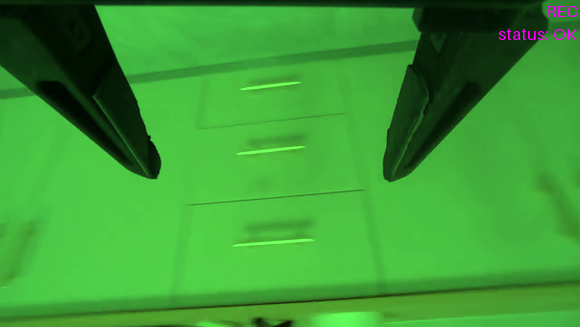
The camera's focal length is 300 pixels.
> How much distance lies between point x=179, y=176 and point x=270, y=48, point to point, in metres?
approximately 0.491m
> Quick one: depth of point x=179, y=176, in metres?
approximately 0.739m
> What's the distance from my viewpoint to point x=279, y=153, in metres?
approximately 0.731m
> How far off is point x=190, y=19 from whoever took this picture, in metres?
approximately 0.851m
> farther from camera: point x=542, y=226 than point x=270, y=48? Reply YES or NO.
NO
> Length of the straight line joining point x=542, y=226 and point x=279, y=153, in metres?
approximately 0.560m
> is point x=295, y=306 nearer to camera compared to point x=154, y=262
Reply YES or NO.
YES
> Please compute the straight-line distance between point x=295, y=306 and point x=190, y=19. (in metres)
approximately 0.797m
